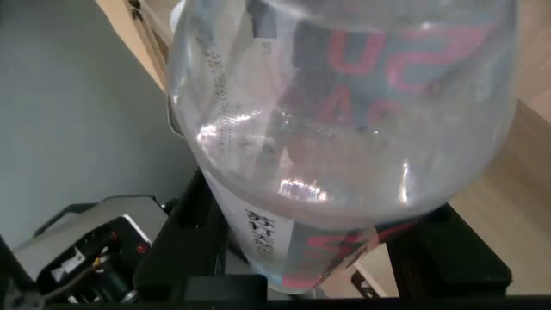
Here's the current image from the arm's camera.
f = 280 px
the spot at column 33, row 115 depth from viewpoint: 45.4 inches
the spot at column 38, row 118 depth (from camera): 45.2 inches
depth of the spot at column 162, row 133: 45.0 inches
